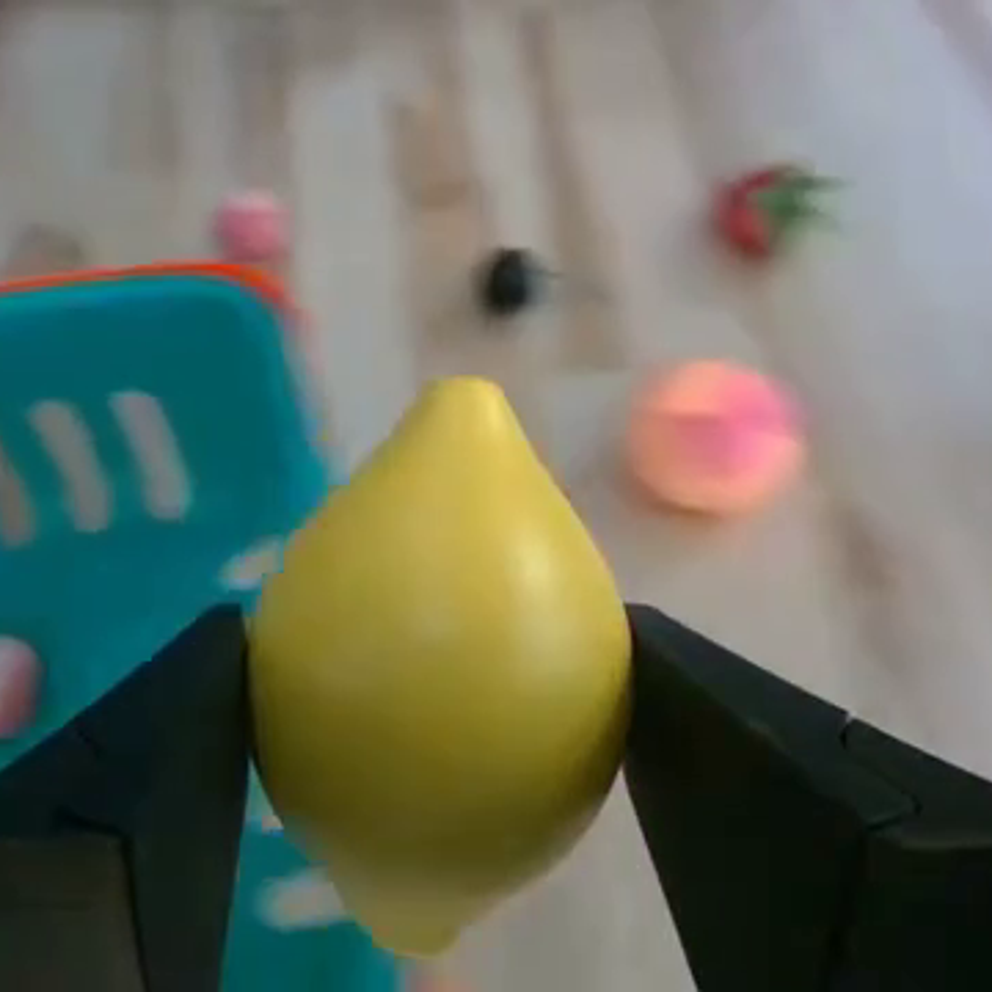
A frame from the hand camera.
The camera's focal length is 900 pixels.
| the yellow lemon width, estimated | 4.4 centimetres. |
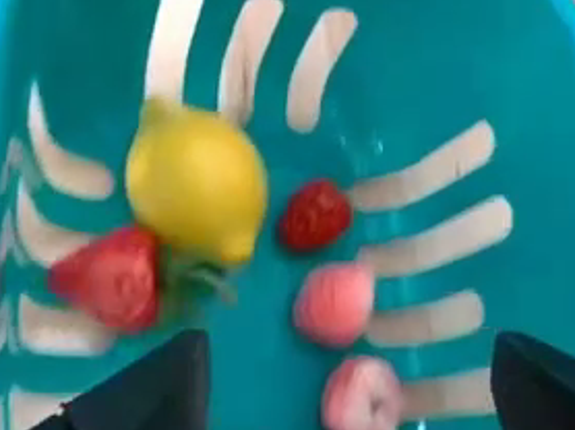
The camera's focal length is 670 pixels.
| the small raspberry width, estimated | 2.9 centimetres. |
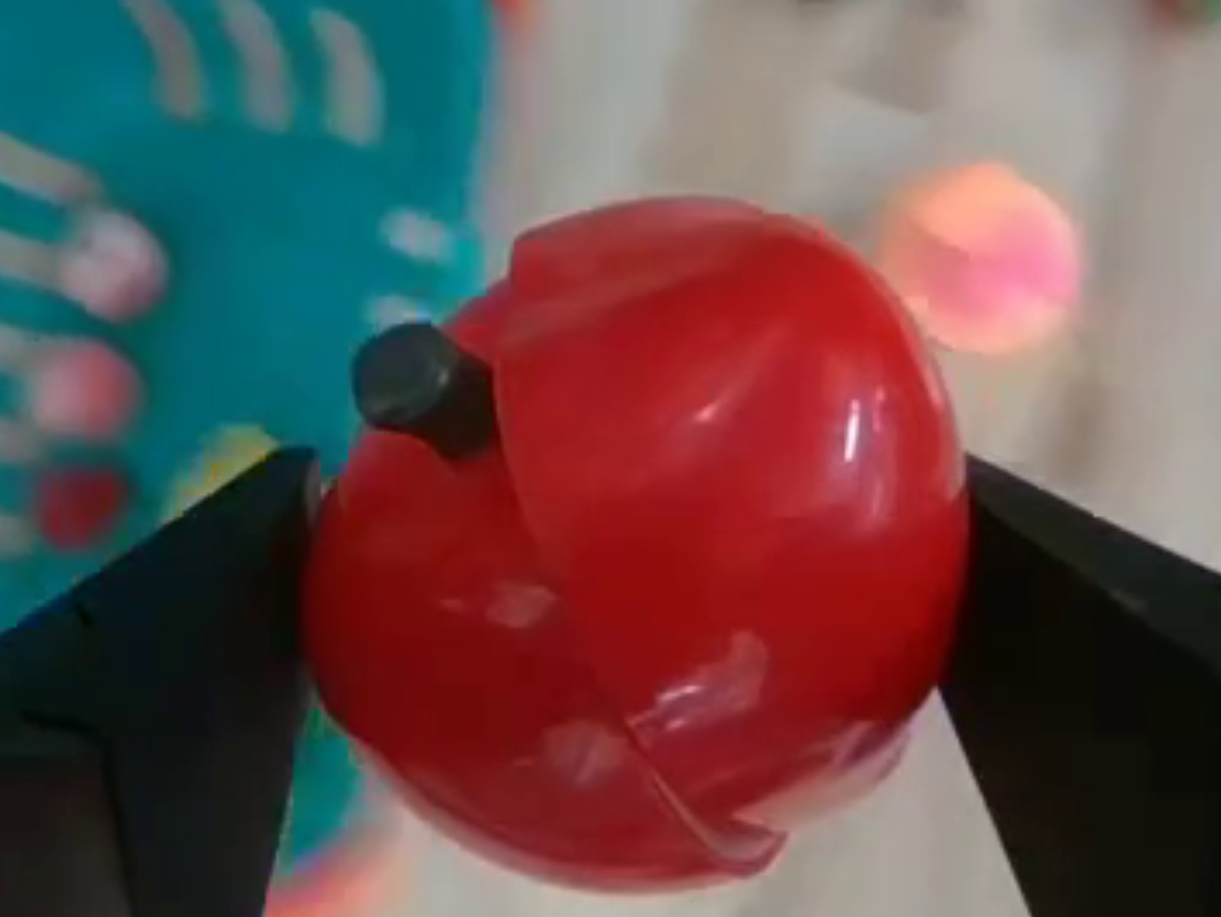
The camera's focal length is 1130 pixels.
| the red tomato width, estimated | 5.5 centimetres. |
